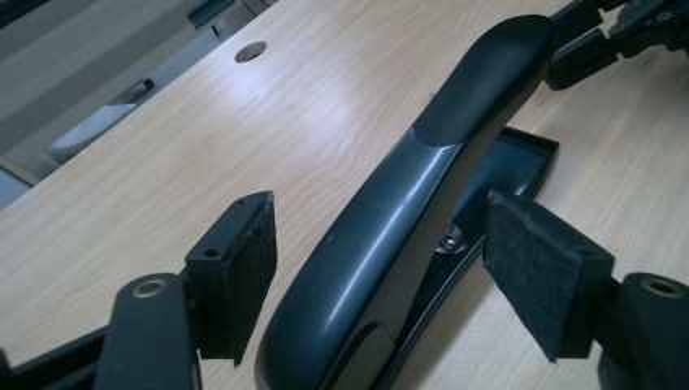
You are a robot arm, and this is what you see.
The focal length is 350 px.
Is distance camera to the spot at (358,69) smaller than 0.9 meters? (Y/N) Y
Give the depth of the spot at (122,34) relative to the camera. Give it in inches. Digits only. 49.7
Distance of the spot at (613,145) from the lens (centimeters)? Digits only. 22.8
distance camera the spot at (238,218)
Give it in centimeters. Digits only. 8.7
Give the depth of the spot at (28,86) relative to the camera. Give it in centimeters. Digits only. 111.8
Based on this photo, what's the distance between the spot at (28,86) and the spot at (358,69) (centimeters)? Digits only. 128.3
